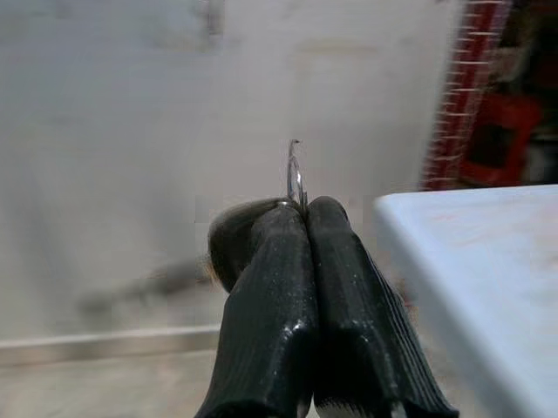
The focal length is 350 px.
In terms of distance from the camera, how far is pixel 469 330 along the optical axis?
0.731 ft

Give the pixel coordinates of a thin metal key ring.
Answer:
(296,174)

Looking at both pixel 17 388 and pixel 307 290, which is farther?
pixel 17 388

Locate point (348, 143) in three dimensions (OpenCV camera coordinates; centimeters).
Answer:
(15.3, -12.3, 77.2)

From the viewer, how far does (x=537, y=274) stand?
10.54 inches

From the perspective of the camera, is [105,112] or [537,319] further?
[105,112]

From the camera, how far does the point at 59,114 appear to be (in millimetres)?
762

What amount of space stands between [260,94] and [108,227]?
0.458 m

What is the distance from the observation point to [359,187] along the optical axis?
81.5 centimetres

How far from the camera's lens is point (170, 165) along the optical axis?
0.771 metres

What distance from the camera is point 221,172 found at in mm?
778

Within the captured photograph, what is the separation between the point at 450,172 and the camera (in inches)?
31.34

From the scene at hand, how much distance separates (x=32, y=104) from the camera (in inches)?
29.95

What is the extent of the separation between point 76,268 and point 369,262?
0.942m

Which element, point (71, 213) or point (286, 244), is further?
point (71, 213)

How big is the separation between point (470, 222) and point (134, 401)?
0.899 metres

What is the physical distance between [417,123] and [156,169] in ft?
1.886

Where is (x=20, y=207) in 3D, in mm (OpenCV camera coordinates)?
(-572, 19, 783)
